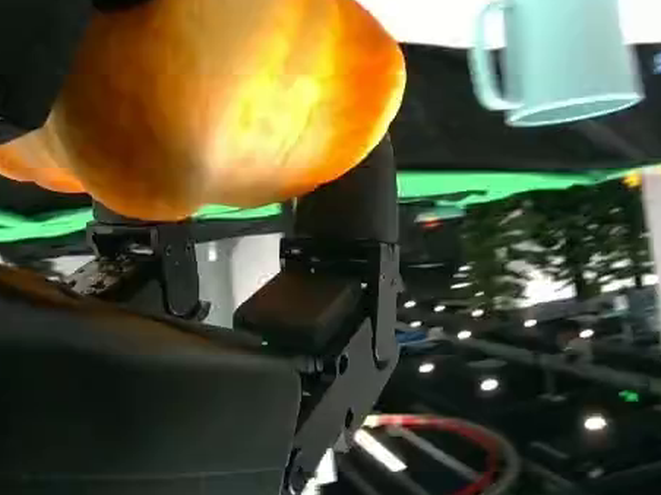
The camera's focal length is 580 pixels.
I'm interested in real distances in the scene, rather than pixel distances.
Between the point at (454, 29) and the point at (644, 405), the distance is 4.80 meters.
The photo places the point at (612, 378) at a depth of 4.56 meters.
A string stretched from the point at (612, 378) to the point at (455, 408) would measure 1.28 meters.
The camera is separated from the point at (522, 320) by 4.86 meters.
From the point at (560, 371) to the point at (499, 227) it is 1.55 meters.
